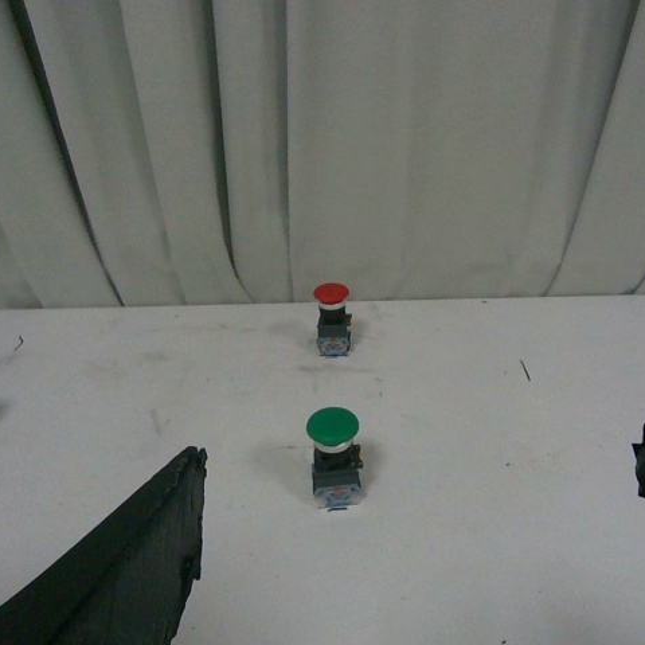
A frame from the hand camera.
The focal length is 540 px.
[request] If you stretched a string from the red-capped button at [332, 292] straight to the green button at [332, 426], how long would it be, in millimeters?
[reply] 215mm.
[request] What's the actual width across the green button at [332, 426], in millimeters?
[reply] 37mm.
[request] How far off is the green button at [332, 426] from whoever took this picture, in millimeters?
[reply] 384mm.
[request] How far does the red-capped button at [332, 292] lie from the point of view of this shot, in millimeters?
[reply] 569mm.
